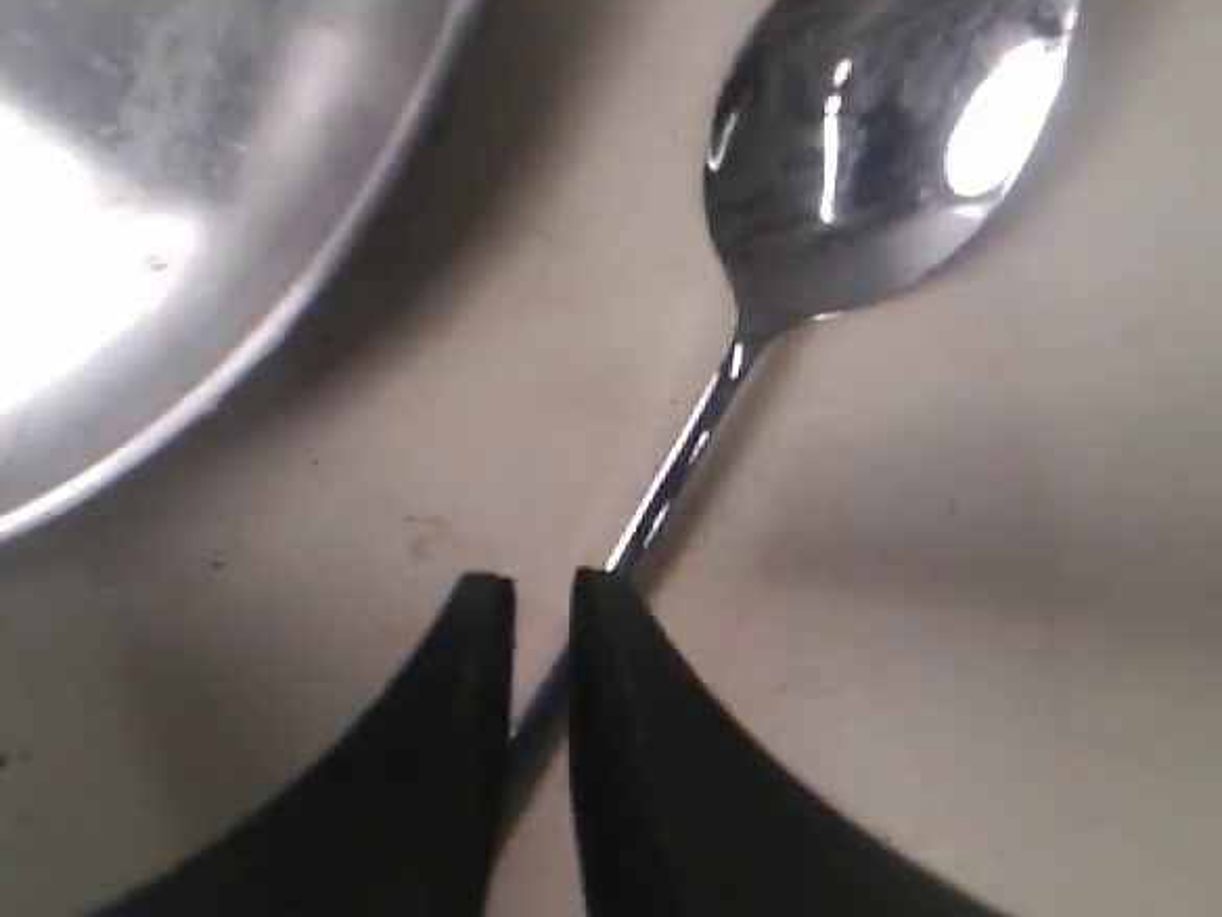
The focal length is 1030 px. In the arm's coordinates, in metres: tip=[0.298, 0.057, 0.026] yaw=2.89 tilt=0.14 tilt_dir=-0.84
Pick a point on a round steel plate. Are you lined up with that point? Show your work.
Round steel plate: at (95, 187)
Going straight down, the gripper lands at: (568, 528)
Offset right in the picture ≈ -0.069 m
Offset up in the picture ≈ 0.046 m
Picture right, in the arm's axes = (cos(yaw), sin(yaw)) = (cos(2.89), sin(2.89)) = (-0.969, 0.249)
Picture up, in the arm's axes = (-sin(yaw), cos(yaw)) = (-0.249, -0.969)
Move = offset right × picture right + offset up × picture up = -0.069 × (-0.969, 0.249) + 0.046 × (-0.249, -0.969) = (0.055, -0.062) m
New position = tip + move = (0.298, 0.057) + (0.055, -0.062) = (0.353, -0.005) m
Distance to move = √(0.055² + (-0.062)²) = 0.083 m
Lined up (within 0.02 m)? 0.083 ≥ 0.02, so no
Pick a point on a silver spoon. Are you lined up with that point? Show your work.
Silver spoon: at (909, 101)
Going straight down, the gripper lands at: (568, 528)
Offset right in the picture ≈ 0.041 m
Offset up in the picture ≈ 0.061 m
Picture right, in the arm's axes = (cos(yaw), sin(yaw)) = (cos(2.89), sin(2.89)) = (-0.969, 0.249)
Picture up, in the arm's axes = (-sin(yaw), cos(yaw)) = (-0.249, -0.969)
Move = offset right × picture right + offset up × picture up = 0.041 × (-0.969, 0.249) + 0.061 × (-0.249, -0.969) = (-0.055, -0.049) m
New position = tip + move = (0.298, 0.057) + (-0.055, -0.049) = (0.243, 0.008) m
Distance to move = √((-0.055)² + (-0.049)²) = 0.074 m
Lined up (within 0.02 m)? 0.074 ≥ 0.02, so no
